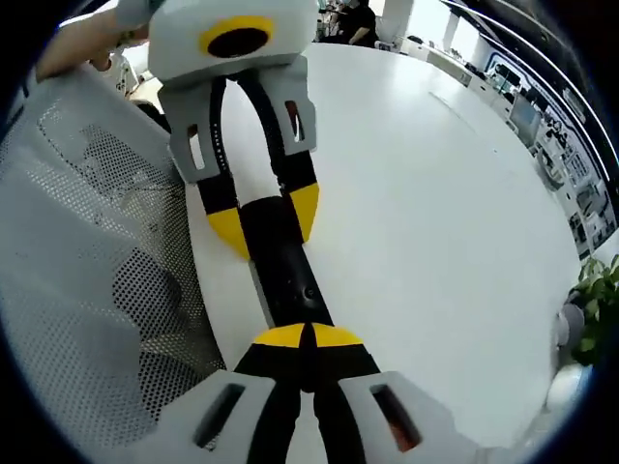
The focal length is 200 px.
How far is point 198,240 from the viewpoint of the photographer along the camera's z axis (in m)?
0.156

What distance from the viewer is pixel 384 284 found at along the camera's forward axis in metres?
0.153

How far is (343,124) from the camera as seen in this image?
24.3cm

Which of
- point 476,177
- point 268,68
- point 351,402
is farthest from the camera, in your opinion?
point 476,177

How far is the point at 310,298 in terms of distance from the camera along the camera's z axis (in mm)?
131

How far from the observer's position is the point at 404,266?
16.1 cm

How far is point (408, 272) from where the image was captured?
0.522 ft

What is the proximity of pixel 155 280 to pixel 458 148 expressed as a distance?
0.450m

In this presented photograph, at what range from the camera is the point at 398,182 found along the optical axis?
204 mm

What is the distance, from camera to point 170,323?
12.4 centimetres

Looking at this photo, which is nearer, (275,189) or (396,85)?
(275,189)

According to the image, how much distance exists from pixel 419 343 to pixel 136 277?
0.766 feet

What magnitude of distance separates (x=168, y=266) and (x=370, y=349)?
0.585ft

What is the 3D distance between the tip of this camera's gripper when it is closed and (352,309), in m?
0.028

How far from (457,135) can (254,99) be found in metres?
0.385

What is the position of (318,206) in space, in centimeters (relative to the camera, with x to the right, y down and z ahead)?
(1.0, -2.3, 18.1)

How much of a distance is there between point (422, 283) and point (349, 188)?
0.369 ft

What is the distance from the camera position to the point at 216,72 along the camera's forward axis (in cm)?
7.6

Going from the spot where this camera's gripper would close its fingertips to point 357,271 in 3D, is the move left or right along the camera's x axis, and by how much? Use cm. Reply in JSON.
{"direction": "right", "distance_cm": 2.9}

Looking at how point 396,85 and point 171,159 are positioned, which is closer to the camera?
point 171,159

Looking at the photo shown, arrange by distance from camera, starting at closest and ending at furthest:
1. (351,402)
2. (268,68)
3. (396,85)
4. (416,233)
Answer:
(351,402) < (268,68) < (416,233) < (396,85)

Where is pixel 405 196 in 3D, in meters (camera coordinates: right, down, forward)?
(0.104, -0.037, 0.195)

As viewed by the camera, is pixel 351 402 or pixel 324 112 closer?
pixel 351 402

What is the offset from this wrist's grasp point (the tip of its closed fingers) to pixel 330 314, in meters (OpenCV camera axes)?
(0.006, 0.005, 0.013)

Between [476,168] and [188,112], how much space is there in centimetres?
38.7

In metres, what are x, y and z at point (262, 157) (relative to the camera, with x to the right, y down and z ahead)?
(-0.047, -0.080, 0.204)

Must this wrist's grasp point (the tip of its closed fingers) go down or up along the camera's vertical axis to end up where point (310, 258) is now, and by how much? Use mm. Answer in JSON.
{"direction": "up", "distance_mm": 35}
